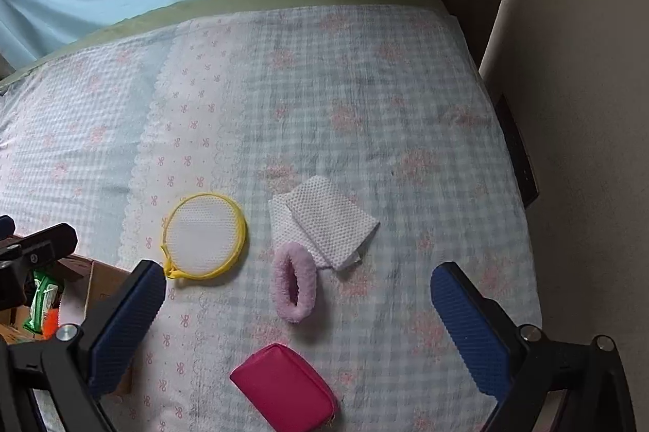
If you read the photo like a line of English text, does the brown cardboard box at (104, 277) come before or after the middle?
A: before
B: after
A
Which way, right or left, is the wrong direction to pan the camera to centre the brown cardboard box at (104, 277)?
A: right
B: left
A
